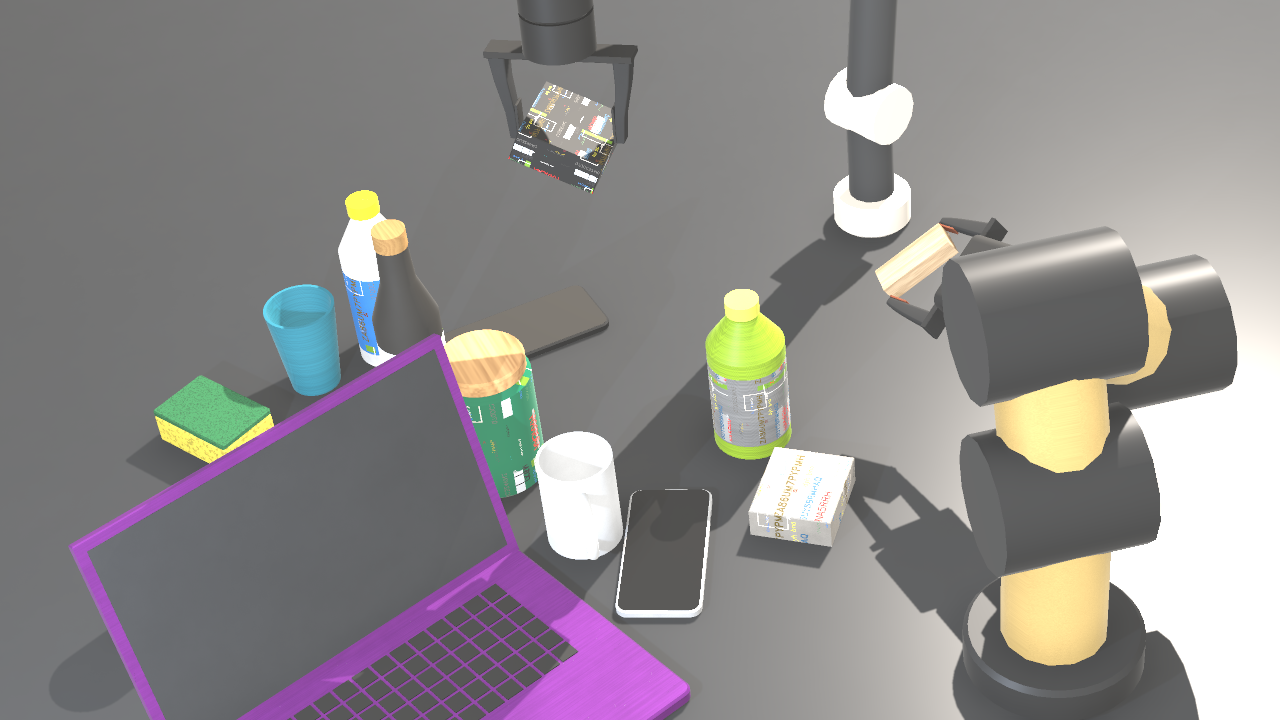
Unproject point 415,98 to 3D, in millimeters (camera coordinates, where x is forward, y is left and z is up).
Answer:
(2511, 253, 295)

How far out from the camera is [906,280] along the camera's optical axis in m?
1.944

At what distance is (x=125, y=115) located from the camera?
2.543 metres

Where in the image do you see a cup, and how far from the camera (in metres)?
(306, 337), 2.064 metres

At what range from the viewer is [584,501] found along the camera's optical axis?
6.077ft

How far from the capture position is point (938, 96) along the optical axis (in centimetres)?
241.1

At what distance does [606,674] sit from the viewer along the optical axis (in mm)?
1789

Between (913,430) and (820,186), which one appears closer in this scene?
(913,430)

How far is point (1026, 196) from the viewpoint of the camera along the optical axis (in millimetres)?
2255

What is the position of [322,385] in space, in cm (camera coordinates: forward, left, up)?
(211.2, 30.1, -2.4)

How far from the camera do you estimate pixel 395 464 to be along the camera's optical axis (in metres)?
1.823

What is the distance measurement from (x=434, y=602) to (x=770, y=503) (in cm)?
29.7

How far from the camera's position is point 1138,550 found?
6.087 feet

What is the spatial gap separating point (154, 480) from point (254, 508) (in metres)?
0.326

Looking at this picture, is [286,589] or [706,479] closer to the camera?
[286,589]

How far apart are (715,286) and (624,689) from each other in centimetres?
54.0

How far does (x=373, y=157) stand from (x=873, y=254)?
578 millimetres

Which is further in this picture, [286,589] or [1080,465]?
[286,589]

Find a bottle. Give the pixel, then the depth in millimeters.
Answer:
(748, 380), 1931 millimeters
